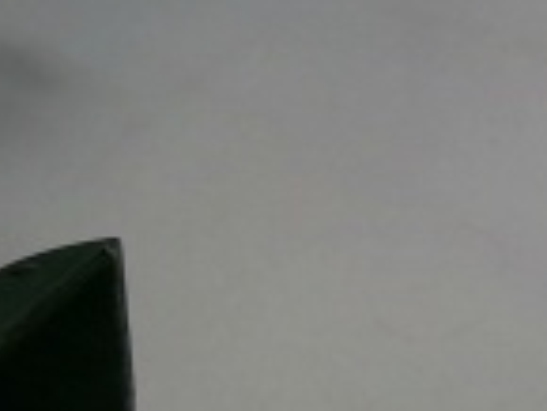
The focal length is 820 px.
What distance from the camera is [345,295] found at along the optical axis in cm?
23.0

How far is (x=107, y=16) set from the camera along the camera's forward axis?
1.367 feet

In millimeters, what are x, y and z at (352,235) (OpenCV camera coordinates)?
(24, 9, 245)

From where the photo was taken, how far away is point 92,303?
3.43 inches

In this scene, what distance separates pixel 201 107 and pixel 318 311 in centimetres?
12.4

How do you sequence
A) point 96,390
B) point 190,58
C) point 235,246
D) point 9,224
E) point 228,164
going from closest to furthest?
point 96,390 → point 235,246 → point 228,164 → point 9,224 → point 190,58

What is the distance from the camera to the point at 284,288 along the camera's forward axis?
0.798 feet

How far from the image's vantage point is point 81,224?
0.309 m

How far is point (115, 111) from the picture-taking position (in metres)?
0.353

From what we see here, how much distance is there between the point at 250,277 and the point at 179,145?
83mm

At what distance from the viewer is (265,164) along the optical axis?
0.287 m

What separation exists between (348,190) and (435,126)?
0.035 meters

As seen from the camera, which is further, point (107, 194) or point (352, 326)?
point (107, 194)

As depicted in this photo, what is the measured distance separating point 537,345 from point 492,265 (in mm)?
29

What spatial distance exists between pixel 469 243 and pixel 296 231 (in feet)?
0.190

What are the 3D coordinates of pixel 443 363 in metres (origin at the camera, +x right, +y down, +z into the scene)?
(0.042, 0.040, 0.201)

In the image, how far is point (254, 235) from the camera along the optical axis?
26.5 cm

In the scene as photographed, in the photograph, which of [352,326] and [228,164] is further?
[228,164]

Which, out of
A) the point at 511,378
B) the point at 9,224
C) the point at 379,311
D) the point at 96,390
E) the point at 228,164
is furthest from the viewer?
the point at 9,224

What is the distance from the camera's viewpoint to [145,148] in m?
0.324

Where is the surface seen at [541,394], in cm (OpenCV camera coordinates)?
(6.2, 4.4, 18.3)

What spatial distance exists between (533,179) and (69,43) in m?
0.260

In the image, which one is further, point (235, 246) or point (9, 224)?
point (9, 224)
